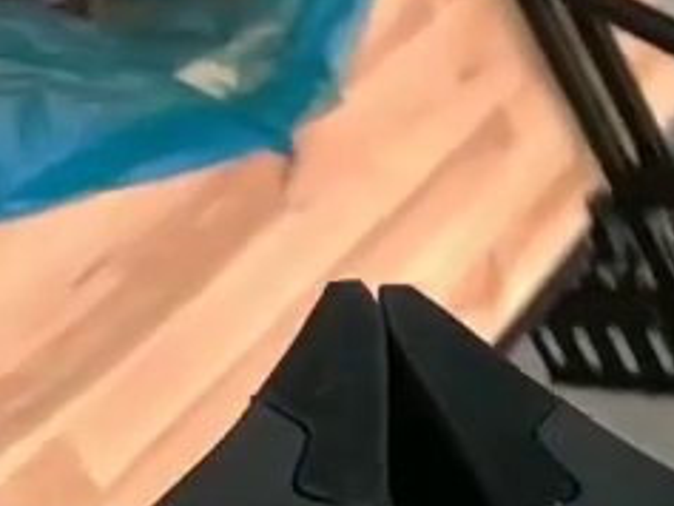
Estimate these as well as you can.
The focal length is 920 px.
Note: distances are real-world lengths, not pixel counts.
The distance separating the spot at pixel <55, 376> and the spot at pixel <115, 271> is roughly 3 inches.
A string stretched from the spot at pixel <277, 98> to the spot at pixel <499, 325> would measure 19 inches.
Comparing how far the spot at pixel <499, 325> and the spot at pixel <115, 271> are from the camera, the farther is the spot at pixel <499, 325>.
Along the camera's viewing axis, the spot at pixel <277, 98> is 11 inches out.
